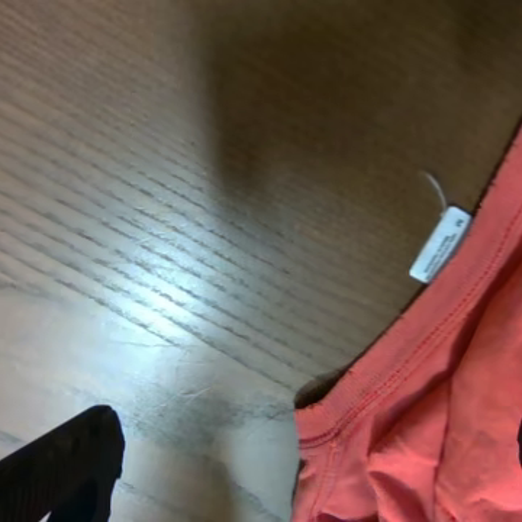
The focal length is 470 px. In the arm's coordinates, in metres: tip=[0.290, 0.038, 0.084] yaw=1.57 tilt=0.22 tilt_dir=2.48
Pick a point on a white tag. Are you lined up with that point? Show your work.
White tag: pixel (438, 242)
Spot straight below the gripper: (288, 280)
Offset right in the image ≈ 0.060 m
Offset up in the image ≈ 0.014 m
Image right, in the arm's axes = (cos(yaw), sin(yaw)) = (cos(1.57), sin(1.57)) = (0.001, 1.000)
Image up, in the arm's axes = (-sin(yaw), cos(yaw)) = (-1.000, 0.001)
Move = offset right × image right + offset up × image up = 0.060 × (0.001, 1.000) + 0.014 × (-1.000, 0.001) = (-0.014, 0.060) m
Goal = tip + move = (0.290, 0.038) + (-0.014, 0.060) = (0.276, 0.098) m
Length of the move = √((-0.014)² + 0.060²) = 0.062 m
Lined up (within 0.02 m)? 0.062 ≥ 0.02, so no
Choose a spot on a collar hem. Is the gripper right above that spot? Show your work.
Collar hem: pixel (492, 276)
Spot straight below the gripper: (288, 280)
Offset right in the image ≈ 0.081 m
Offset up in the image ≈ 0.001 m
Image right, in the arm's axes = (cos(yaw), sin(yaw)) = (cos(1.57), sin(1.57)) = (0.001, 1.000)
Image up, in the arm's axes = (-sin(yaw), cos(yaw)) = (-1.000, 0.001)
Move = offset right × image right + offset up × image up = 0.081 × (0.001, 1.000) + 0.001 × (-1.000, 0.001) = (-0.001, 0.081) m
Goal = tip + move = (0.290, 0.038) + (-0.001, 0.081) = (0.289, 0.119) m
Length of the move = √((-0.001)² + 0.081²) = 0.081 m
Lined up (within 0.02 m)? 0.081 ≥ 0.02, so no
